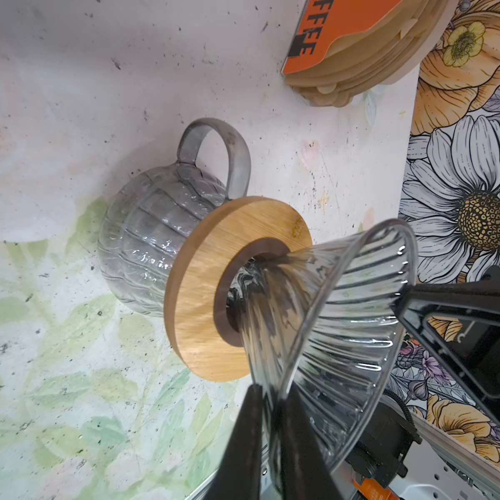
[INFO] fingers to the round wooden collar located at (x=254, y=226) forward along the gripper's axis: 7.2 cm
[INFO] L/R offset from the fingertips to the round wooden collar: left 0.8 cm
[INFO] EE-frame vertical error the round wooden collar: up 2.9 cm
